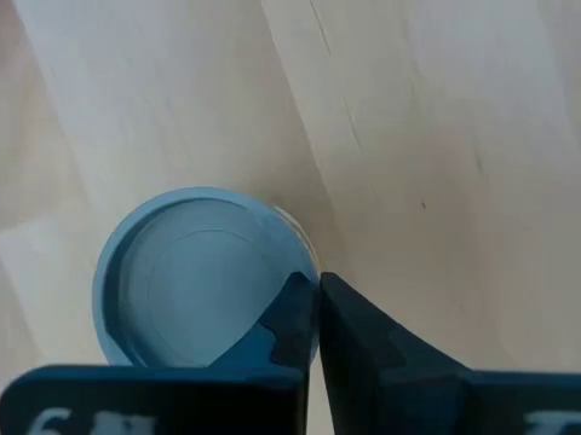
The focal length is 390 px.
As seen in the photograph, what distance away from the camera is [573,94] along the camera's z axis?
0.146m

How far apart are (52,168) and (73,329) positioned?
69 mm

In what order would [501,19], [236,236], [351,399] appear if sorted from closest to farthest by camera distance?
1. [351,399]
2. [236,236]
3. [501,19]

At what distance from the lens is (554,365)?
0.154m

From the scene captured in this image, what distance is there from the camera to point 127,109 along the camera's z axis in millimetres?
156

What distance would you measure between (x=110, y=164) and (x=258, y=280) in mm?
89

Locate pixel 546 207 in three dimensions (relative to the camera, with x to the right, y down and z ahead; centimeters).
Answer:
(9.6, -0.4, 15.0)

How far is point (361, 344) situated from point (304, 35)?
12.4 cm

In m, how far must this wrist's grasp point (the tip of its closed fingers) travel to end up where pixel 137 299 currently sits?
0.051

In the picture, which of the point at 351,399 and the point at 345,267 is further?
the point at 345,267

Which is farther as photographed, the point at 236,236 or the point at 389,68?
the point at 389,68

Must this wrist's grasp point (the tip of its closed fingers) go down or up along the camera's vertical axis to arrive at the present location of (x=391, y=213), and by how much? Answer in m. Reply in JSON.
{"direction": "up", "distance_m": 0.022}

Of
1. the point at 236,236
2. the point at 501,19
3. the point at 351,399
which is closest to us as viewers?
the point at 351,399

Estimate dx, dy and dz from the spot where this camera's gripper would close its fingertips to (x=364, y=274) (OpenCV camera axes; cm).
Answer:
(2.4, 0.2, 4.6)

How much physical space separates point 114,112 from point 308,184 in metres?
0.084

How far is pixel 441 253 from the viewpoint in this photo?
0.153 metres

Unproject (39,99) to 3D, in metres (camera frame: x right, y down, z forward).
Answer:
(-0.104, -0.049, 0.158)

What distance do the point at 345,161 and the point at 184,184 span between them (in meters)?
0.065

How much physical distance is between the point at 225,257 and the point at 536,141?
122 mm

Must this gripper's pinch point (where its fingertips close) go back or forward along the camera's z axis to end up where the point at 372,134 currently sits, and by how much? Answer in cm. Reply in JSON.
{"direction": "forward", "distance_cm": 4.2}

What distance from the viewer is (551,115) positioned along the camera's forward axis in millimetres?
147

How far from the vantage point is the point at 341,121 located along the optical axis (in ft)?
0.497

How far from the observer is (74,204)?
0.525 ft

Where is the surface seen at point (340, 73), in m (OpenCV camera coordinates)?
(0.019, -0.055, 0.150)

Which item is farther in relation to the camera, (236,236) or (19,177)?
(19,177)

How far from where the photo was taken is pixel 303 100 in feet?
0.498

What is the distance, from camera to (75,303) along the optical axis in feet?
0.535
